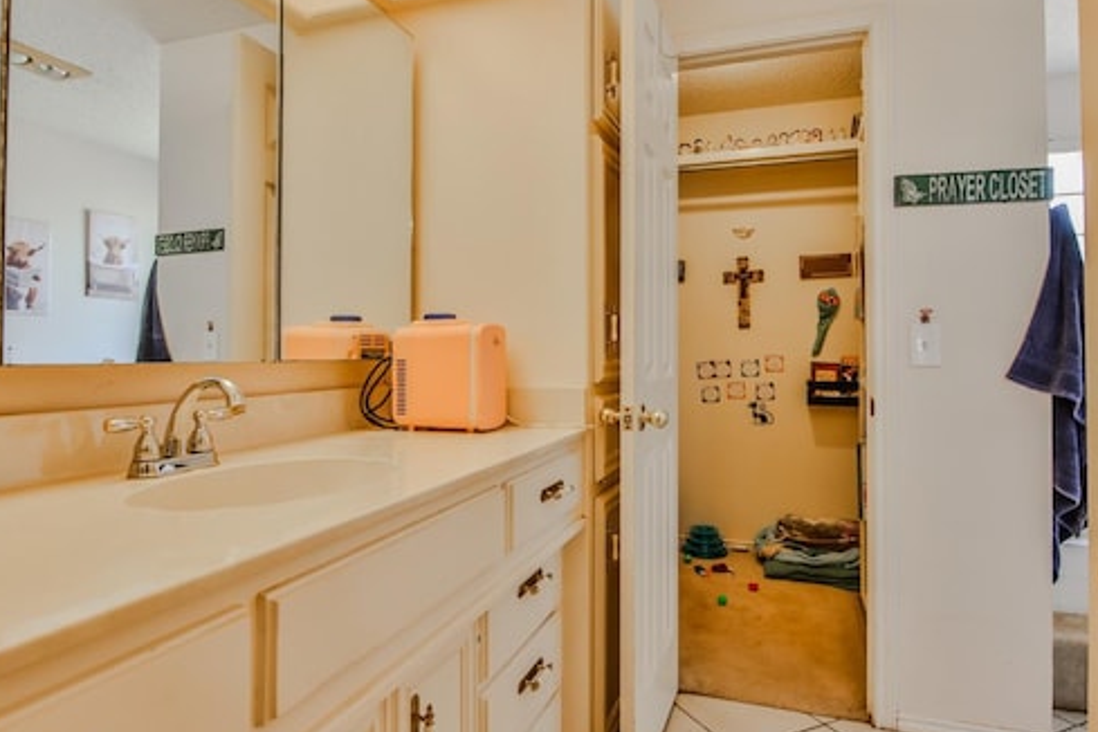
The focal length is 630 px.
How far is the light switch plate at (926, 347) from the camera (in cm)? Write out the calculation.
Endpoints: (926, 323), (926, 367)
True size: about 13.5 cm
Size in pixels = 367 - 323 = 44 px
Depth = focal length * true size / size in pixels = 630 * 13.5 / 44 = 193.3 cm
